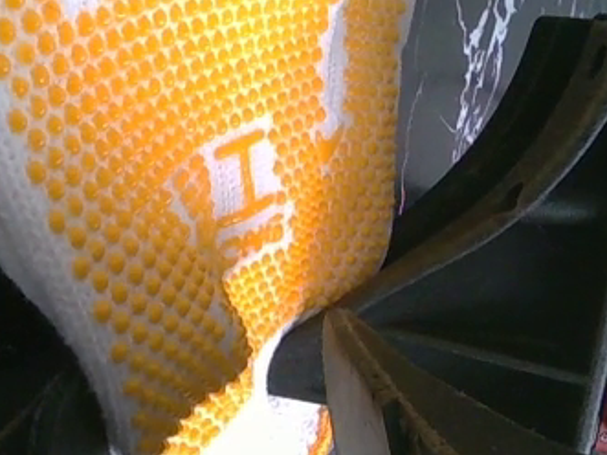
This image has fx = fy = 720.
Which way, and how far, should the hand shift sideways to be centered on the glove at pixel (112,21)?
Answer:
1.6 centimeters to the left.
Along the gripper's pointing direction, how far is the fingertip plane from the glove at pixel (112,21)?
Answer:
Approximately 0.9 centimeters.
